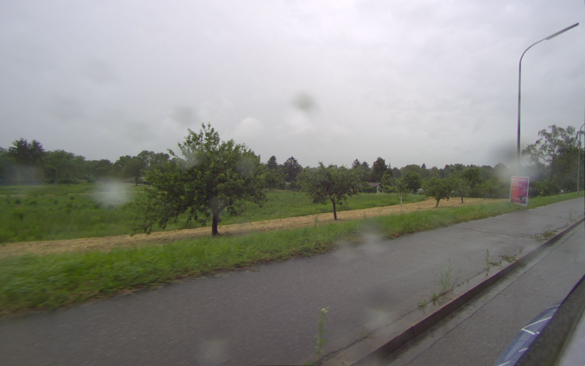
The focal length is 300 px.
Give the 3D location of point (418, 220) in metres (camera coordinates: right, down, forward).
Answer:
(3.70, 1.11, 8.58)

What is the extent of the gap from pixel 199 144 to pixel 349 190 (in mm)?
13347

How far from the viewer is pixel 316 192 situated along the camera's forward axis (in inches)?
951

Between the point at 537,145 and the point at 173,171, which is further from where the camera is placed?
the point at 537,145

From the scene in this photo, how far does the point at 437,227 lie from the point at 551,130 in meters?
77.8

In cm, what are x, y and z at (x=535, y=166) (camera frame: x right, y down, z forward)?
(5530, -281, 6780)

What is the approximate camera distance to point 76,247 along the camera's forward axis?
1584 cm

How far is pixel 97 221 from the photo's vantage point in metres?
26.4

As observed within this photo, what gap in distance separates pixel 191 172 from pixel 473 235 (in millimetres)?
12635

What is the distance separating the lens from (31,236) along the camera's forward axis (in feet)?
68.8

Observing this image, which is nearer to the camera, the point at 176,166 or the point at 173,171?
the point at 176,166

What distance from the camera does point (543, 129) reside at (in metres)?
65.8

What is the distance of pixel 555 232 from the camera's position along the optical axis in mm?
8475

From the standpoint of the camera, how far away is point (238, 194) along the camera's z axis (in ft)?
51.1

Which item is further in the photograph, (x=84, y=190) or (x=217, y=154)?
(x=84, y=190)

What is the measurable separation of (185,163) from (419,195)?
63498 millimetres

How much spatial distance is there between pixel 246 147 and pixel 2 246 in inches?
573

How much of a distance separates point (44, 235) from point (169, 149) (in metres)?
14.0

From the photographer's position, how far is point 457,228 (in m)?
8.51

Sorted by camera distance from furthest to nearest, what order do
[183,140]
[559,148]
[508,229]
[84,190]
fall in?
[84,190]
[559,148]
[183,140]
[508,229]

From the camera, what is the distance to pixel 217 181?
14624mm

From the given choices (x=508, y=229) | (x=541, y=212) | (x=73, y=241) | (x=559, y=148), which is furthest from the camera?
(x=559, y=148)

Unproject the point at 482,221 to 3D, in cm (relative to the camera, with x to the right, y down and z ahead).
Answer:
(636, 131, 993)
